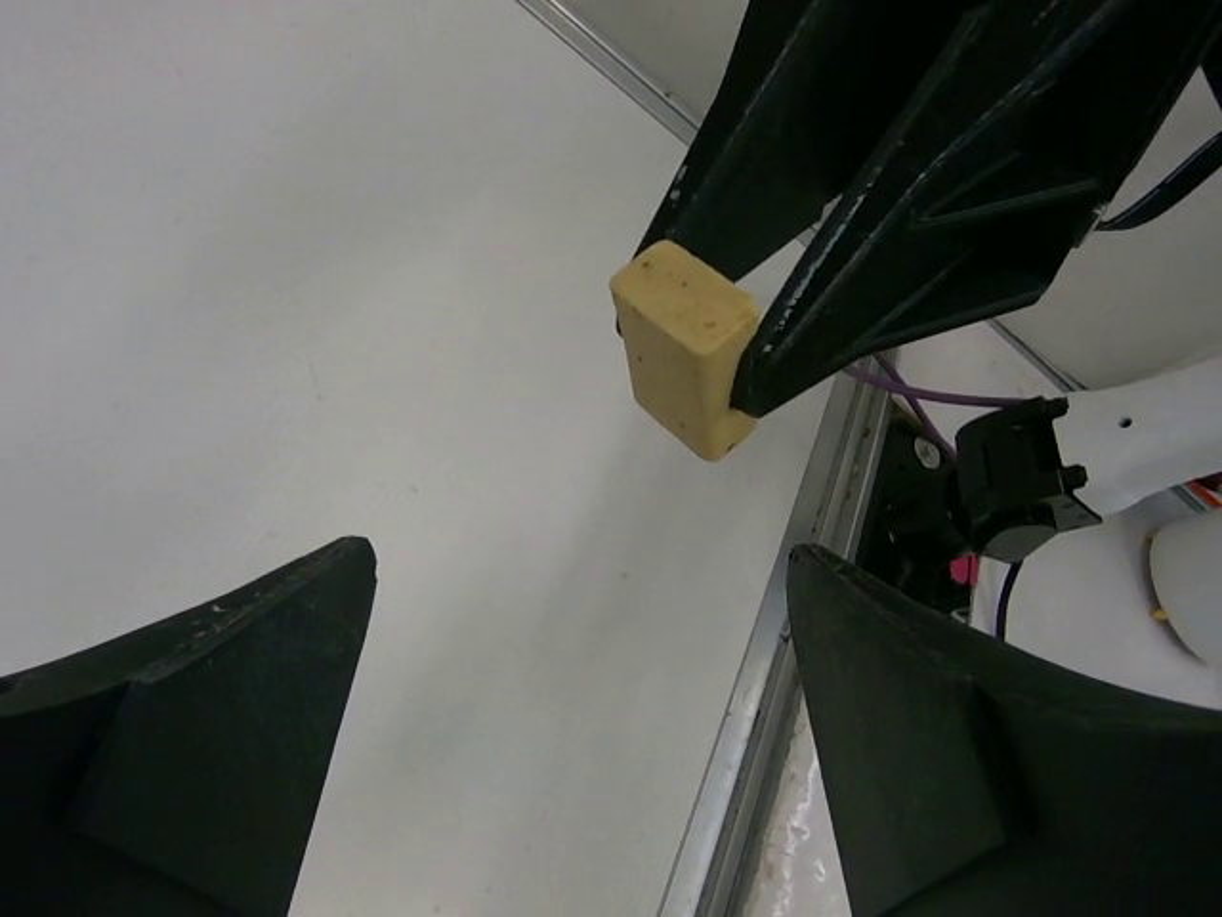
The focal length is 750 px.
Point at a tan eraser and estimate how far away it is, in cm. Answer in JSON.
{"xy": [690, 323], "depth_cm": 10.9}
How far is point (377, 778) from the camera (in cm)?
33.7
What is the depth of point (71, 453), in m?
0.325
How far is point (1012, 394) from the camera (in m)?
0.726
